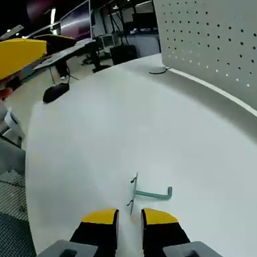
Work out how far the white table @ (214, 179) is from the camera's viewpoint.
~0.133 m
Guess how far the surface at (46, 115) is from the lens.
~0.330 m
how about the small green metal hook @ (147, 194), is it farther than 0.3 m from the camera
no
